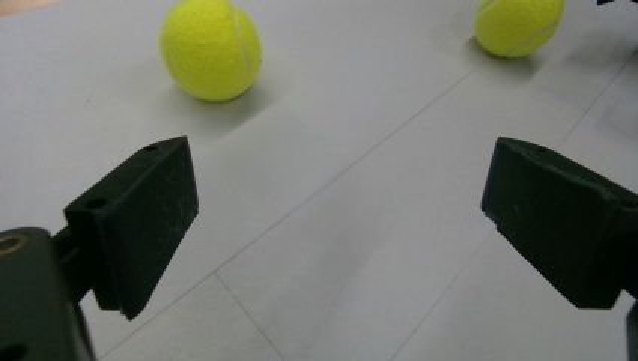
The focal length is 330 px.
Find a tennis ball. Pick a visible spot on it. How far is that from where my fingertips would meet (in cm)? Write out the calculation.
Where the fingertips would meet: pixel (333, 166), depth ≈ 10.8 cm
Tennis ball: pixel (209, 36), depth ≈ 19.1 cm
Forward = object depth - fingertip depth = 19.1 - 10.8 = 8.3 cm
Right of the fingertips ≈ -6.9 cm
Down from the fingertips ≈ -8.0 cm
Straight-line distance = √(forward² + right² + down²) = √(8.3² + (-6.9)² + (-8.0)²) = 13.4 cm
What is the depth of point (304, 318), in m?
0.163
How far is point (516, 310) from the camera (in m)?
0.176
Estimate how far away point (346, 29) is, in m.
0.309
